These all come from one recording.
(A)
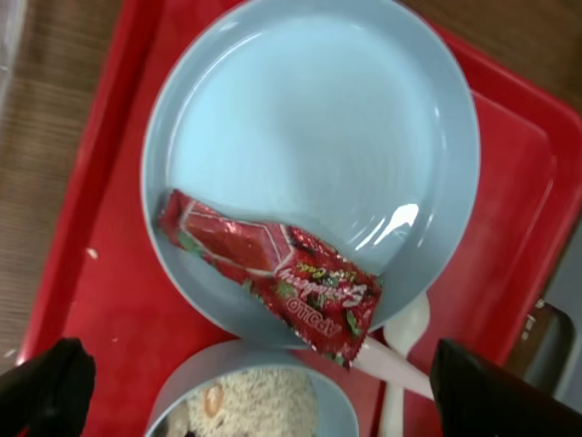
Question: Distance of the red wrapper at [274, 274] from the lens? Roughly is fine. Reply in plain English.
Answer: Looking through the camera, the red wrapper at [274, 274] is about 20 cm away.

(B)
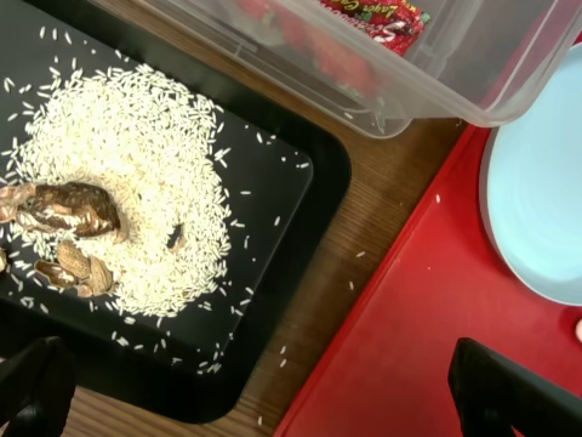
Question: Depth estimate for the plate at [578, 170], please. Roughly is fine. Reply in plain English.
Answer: The distance from the camera to the plate at [578, 170] is 29 cm.

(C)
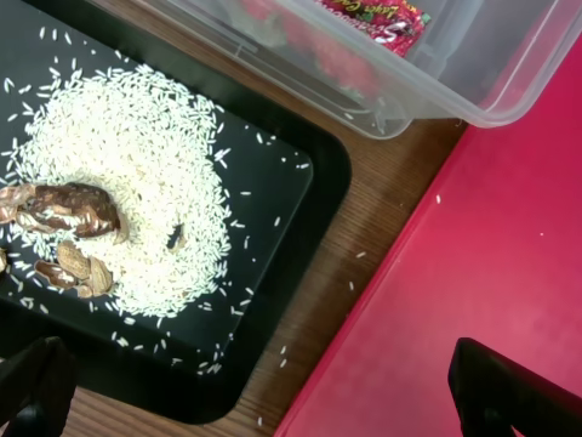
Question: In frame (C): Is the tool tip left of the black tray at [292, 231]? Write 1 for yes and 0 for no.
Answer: 1

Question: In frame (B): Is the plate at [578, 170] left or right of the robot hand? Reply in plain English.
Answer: To line up with the plate at [578, 170], the gripper must shift right.

